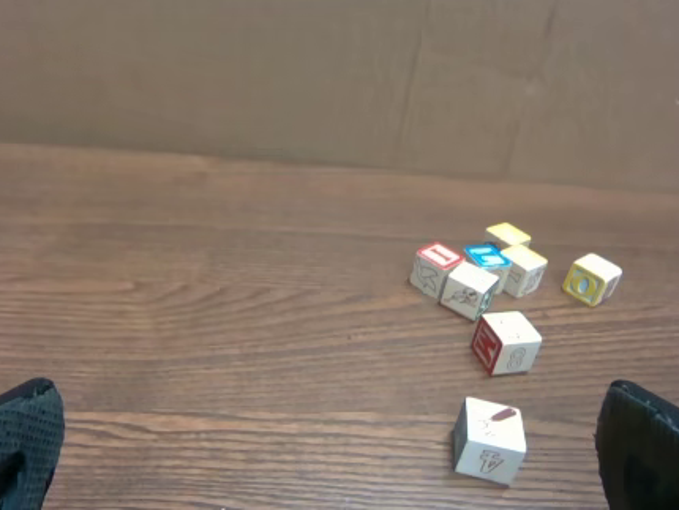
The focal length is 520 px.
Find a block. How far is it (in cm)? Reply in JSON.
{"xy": [490, 446], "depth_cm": 26.3}
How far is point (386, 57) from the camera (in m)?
0.57
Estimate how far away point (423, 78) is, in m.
0.58
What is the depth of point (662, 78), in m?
0.60
